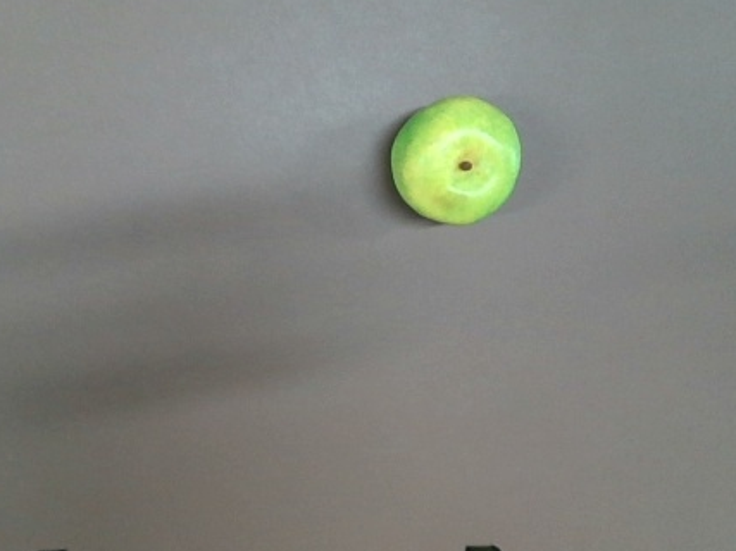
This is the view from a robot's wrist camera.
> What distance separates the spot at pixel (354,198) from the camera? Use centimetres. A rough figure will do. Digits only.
48
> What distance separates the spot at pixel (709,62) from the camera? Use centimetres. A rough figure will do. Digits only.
50
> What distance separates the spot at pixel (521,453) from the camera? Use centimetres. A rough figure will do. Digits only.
54
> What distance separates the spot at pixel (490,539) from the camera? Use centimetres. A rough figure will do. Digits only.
55
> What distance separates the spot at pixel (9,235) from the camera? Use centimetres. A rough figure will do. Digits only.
45
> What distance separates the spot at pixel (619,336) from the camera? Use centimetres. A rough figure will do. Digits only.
54
